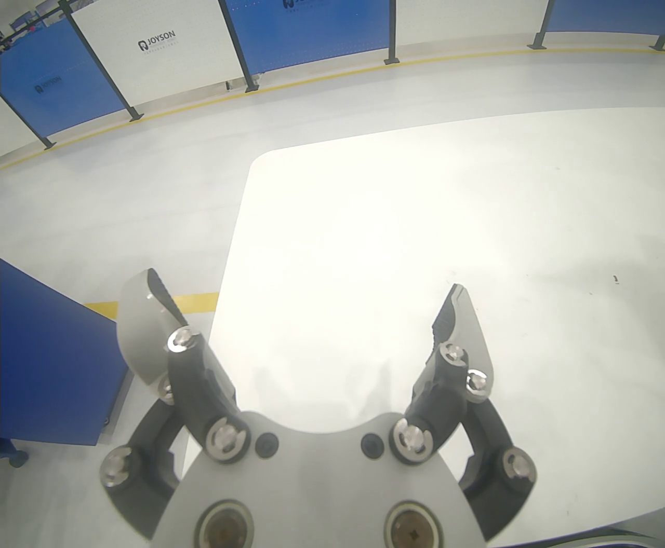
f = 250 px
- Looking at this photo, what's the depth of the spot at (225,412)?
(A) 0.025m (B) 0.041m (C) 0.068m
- C
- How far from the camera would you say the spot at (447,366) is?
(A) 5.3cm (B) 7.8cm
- B
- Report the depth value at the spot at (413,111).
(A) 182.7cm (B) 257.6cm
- A
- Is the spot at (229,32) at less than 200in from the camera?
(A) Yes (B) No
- A
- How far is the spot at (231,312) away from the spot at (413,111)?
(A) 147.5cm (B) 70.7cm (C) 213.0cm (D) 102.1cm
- C
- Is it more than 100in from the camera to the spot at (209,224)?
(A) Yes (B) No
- B
